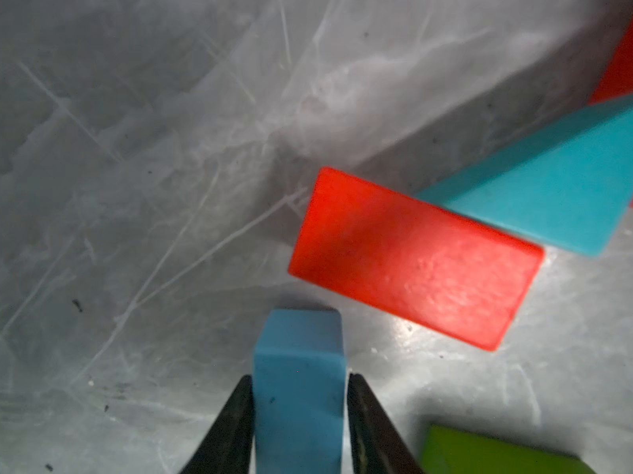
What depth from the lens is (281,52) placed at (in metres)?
0.091

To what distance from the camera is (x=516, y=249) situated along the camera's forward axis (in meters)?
0.068

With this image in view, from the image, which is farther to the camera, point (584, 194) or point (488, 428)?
point (488, 428)

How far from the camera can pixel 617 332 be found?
9.8cm

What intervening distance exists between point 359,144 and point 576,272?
87 millimetres

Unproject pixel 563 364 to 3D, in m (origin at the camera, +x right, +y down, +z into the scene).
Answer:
(0.093, 0.045, 0.101)

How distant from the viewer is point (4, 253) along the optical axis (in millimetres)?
113

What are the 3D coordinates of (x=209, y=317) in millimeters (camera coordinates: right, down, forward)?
(-45, 32, 110)

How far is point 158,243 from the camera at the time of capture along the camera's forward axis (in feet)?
0.350

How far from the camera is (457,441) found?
0.339ft

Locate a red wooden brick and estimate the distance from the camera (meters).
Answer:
(415, 258), 0.070 meters

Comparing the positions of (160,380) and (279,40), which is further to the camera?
(160,380)

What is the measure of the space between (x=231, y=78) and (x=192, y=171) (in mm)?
35

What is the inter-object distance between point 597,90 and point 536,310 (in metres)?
0.070

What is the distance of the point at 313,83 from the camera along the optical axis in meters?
0.092

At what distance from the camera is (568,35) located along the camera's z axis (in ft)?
0.274

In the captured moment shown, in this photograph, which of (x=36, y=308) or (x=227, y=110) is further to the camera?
(x=36, y=308)

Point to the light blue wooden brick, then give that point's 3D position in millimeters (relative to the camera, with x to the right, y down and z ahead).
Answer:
[298, 352], at (-6, 32, 78)

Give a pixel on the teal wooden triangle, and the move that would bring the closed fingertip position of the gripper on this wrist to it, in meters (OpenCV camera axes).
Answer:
(547, 181), offset (0.057, -0.063, -0.030)

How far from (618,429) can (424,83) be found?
14.2cm
